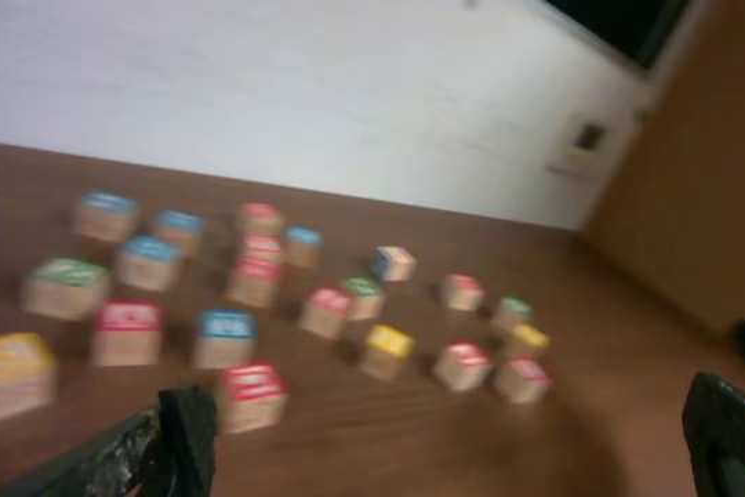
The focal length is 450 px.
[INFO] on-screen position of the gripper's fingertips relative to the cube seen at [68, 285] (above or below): below
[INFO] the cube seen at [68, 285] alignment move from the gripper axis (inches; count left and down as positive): 9.7, 3.2
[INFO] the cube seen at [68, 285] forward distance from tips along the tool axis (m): 0.186
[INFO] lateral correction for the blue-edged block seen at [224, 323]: left
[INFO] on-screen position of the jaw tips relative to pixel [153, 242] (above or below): below
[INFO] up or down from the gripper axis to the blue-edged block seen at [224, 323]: down
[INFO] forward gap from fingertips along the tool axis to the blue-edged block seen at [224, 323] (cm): 19.7
